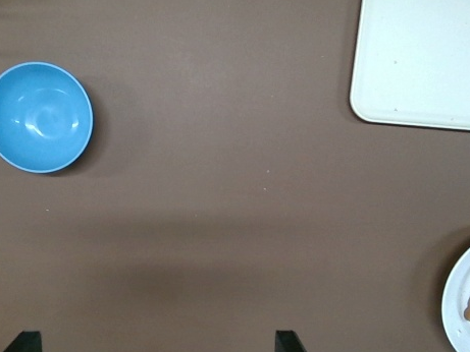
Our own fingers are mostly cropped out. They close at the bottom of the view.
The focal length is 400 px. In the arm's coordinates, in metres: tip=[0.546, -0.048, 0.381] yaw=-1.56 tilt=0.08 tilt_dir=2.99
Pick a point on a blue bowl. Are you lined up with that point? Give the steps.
Blue bowl: at (37, 107)
Where the gripper would land: (180, 190)
Gap right in the picture ≈ -0.190 m
Gap up in the picture ≈ 0.116 m
Picture right, in the arm's axes = (cos(yaw), sin(yaw)) = (cos(-1.56), sin(-1.56)) = (0.011, -1.000)
Picture up, in the arm's axes = (-sin(yaw), cos(yaw)) = (1.000, 0.011)
Move = gap right · picture right + gap up · picture up = -0.190 · (0.011, -1.000) + 0.116 · (1.000, 0.011) = (0.114, 0.191) m
Goal = tip + move = (0.546, -0.048) + (0.114, 0.191) = (0.660, 0.143) m
Distance to move = √(0.114² + 0.191²) = 0.222 m
Lined up (within 0.02 m)? 0.222 ≥ 0.02, so no
